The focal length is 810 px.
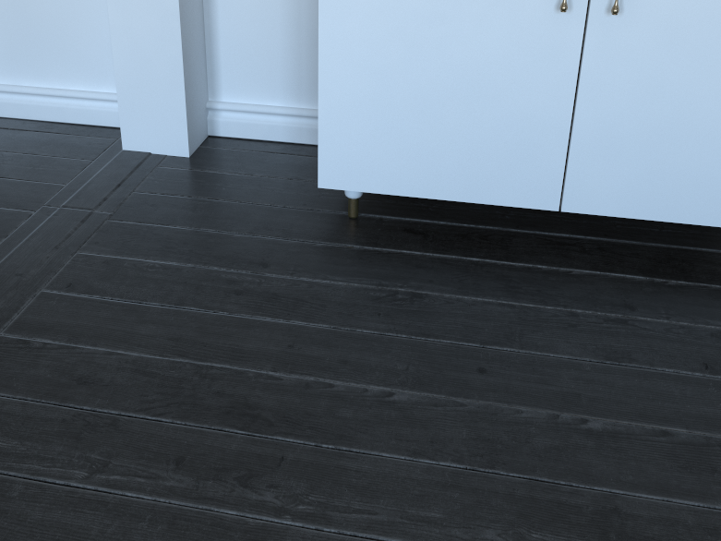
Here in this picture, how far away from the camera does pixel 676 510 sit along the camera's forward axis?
54.6 inches

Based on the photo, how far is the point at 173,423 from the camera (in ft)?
4.98

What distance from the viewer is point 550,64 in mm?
1807

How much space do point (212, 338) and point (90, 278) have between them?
0.39 metres

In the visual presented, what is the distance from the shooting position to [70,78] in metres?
2.64

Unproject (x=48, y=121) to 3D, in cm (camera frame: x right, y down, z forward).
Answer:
(-108, -51, 272)

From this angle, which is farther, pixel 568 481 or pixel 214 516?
pixel 568 481

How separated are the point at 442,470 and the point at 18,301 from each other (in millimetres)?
1012

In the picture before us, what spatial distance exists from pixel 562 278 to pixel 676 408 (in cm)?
45

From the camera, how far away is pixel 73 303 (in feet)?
5.97

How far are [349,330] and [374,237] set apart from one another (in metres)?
0.40

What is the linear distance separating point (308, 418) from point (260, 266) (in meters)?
0.54

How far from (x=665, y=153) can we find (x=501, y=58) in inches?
17.1

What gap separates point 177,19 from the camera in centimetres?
227

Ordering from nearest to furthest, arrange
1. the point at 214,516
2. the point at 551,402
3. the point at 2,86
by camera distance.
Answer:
the point at 214,516, the point at 551,402, the point at 2,86

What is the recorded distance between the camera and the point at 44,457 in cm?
143

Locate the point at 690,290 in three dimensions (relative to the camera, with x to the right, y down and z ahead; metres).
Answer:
(0.76, 0.04, 1.94)

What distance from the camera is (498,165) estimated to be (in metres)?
1.96

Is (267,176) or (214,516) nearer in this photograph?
(214,516)

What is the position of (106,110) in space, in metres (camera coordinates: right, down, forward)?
(-0.85, -0.53, 2.66)

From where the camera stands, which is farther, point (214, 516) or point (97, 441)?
point (97, 441)

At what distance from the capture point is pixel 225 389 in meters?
1.59

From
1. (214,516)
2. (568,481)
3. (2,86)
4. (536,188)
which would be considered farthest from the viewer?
(2,86)
